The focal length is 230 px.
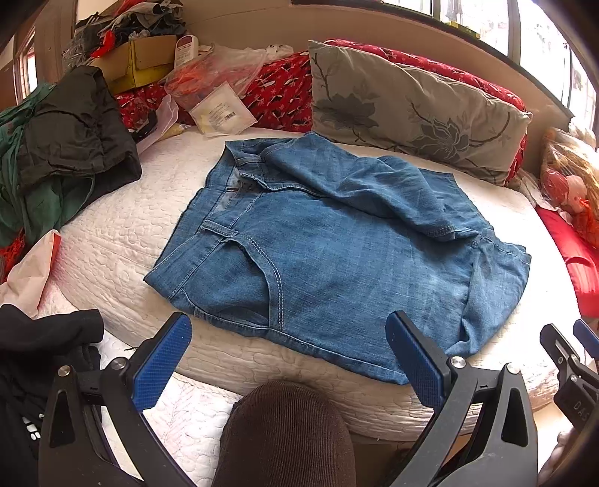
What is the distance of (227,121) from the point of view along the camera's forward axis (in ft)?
1.929

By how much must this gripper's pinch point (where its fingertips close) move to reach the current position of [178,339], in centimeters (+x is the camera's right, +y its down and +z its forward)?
(-5.1, 0.8, -3.9)

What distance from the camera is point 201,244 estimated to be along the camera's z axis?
10.77 inches

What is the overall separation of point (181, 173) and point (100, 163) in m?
0.194

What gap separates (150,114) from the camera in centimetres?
58.5

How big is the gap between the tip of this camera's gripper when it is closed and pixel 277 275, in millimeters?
104

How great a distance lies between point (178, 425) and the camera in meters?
0.171

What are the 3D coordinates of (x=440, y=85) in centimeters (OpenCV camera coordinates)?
(37.8, -40.0, 37.6)

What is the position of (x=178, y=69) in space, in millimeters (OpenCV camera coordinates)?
(-391, -626, 567)

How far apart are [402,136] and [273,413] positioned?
63.9cm

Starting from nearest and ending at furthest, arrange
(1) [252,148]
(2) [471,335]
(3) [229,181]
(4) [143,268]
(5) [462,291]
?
1. (2) [471,335]
2. (5) [462,291]
3. (4) [143,268]
4. (3) [229,181]
5. (1) [252,148]

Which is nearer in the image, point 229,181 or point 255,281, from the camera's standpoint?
point 255,281

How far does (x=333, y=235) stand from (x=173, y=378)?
0.877 ft

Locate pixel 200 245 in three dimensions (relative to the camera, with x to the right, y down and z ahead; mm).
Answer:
(-111, -1, 274)

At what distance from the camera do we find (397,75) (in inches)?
15.42

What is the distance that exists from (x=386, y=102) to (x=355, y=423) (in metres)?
0.629

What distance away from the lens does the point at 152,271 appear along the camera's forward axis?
0.782 ft

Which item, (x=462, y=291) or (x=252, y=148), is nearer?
(x=462, y=291)

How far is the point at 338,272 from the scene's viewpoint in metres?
0.248

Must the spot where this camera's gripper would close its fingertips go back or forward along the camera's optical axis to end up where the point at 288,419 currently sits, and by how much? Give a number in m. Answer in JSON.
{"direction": "forward", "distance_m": 0.032}

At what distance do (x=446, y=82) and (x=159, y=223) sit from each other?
2.344 ft

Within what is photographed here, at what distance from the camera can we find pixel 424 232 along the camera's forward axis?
27.7 cm

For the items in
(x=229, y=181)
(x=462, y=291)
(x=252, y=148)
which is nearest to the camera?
(x=462, y=291)

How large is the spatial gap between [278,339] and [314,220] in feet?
0.491

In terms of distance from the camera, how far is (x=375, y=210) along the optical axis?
30.5cm

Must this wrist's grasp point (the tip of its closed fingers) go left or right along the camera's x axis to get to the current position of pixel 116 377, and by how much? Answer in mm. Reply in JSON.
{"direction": "left", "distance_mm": 60}

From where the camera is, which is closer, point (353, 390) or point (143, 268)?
point (353, 390)
